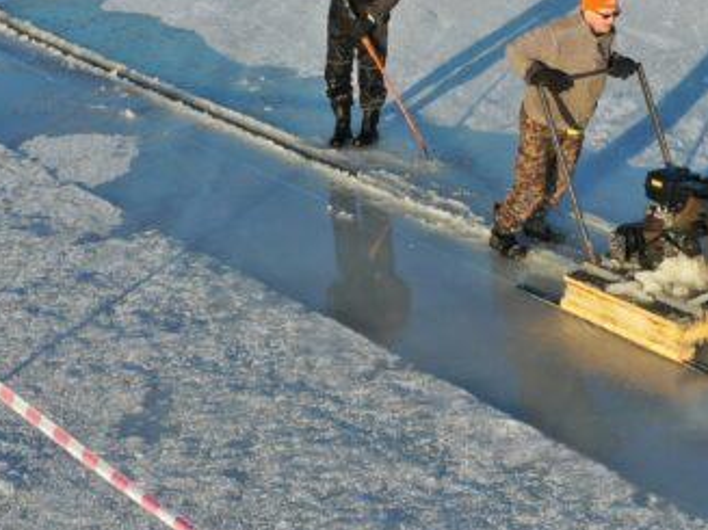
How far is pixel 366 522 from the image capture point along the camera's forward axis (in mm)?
4702

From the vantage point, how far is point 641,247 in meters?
5.98

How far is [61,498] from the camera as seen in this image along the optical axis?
496 cm

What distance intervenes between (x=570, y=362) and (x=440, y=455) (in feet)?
3.02

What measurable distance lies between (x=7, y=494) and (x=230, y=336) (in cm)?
134

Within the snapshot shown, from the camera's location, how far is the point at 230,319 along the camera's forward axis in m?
6.26

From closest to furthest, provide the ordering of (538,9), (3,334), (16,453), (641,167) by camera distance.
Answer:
(16,453)
(3,334)
(641,167)
(538,9)

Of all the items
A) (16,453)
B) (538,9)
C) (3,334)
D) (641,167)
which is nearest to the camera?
(16,453)

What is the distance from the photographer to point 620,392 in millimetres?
5455

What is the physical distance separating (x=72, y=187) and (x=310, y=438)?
3.11 meters

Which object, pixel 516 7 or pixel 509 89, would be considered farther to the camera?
pixel 516 7

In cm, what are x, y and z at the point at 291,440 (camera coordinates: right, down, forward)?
(-22, 65, 524)

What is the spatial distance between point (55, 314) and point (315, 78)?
148 inches

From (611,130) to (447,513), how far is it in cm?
425

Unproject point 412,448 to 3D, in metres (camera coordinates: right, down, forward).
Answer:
(0.23, 0.68, 5.14)

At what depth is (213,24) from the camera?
10925 mm

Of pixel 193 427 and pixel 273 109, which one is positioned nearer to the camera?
pixel 193 427

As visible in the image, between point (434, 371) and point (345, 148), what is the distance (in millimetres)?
2837

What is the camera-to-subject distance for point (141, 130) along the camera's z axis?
8.73m

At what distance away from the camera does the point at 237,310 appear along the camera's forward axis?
20.8 feet

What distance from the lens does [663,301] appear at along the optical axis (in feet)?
18.7

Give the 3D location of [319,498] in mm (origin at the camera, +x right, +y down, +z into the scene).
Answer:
(-105, 803, 4856)

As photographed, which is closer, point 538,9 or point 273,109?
point 273,109
